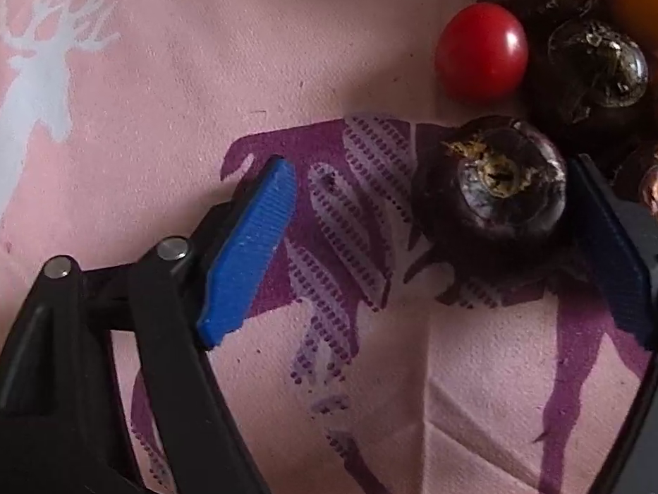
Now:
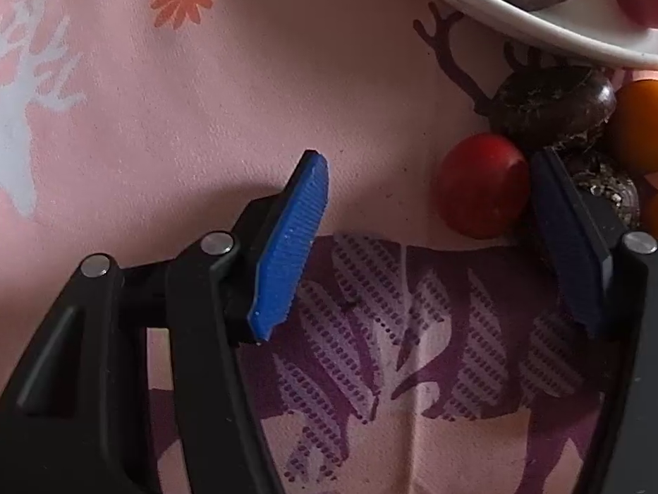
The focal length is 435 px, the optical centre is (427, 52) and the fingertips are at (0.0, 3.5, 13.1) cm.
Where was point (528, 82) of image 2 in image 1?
out of view
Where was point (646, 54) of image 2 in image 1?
out of view
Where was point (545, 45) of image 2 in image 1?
out of view
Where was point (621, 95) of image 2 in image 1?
out of view
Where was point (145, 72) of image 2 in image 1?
[173, 6]
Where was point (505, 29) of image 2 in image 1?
out of view
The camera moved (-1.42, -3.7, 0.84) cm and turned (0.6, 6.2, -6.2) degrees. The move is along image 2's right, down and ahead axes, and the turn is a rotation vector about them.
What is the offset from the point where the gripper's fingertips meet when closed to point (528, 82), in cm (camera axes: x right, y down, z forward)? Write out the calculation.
In image 1: out of view, so can't triangulate
Depth by eye ≈ 13.9 cm
Right of the camera = (x - centre x) × depth / focal length = (528 - 427) × 13.9 / 435 = 3.2 cm
Down from the camera = (y - centre y) × depth / focal length = (82 - 52) × 13.9 / 435 = 1.0 cm
Offset = (right, down, depth) - fingertips = (3.2, 1.0, 13.9) - (0.0, 3.5, 13.1) = (3.2, -2.5, 0.8) cm
If I closed now, would that point be between the fingertips? no
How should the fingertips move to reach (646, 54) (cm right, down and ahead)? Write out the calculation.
In image 1: out of view, so can't triangulate
Depth by eye ≈ 13.7 cm
Right of the camera ≈ 7.6 cm
Down from the camera ≈ 0.1 cm
Offset = (right, down, depth) - fingertips = (7.6, 0.1, 13.7) - (0.0, 3.5, 13.1) = (7.6, -3.4, 0.6) cm
If I closed now, would that point be between the fingertips? no
